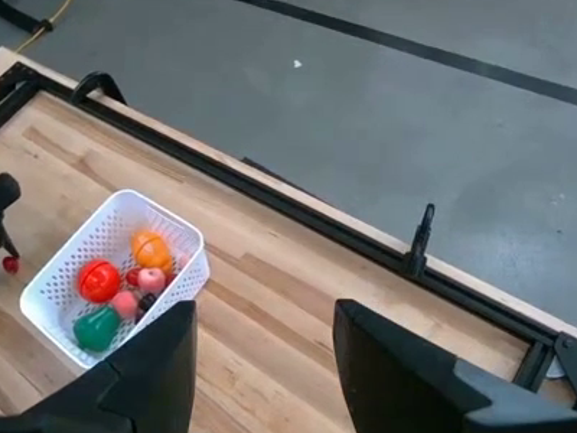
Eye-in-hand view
Planning a pinch grasp: is the red tomato-like ball narrower than the 100 millimetres finger gap? -> yes
depth from camera for the red tomato-like ball
Report lengths in millimeters. Don't use digits. -> five hundred seventy-seven millimetres
